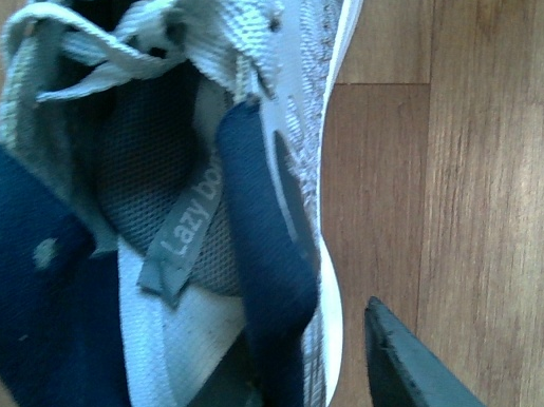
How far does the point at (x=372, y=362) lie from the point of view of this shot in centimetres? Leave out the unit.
8.9
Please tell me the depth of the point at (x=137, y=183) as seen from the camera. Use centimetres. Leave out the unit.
12.7
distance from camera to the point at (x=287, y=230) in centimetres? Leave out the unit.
6.5
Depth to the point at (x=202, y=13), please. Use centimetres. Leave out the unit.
7.1
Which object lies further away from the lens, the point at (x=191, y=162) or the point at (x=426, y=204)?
point at (x=426, y=204)
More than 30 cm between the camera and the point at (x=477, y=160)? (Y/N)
N
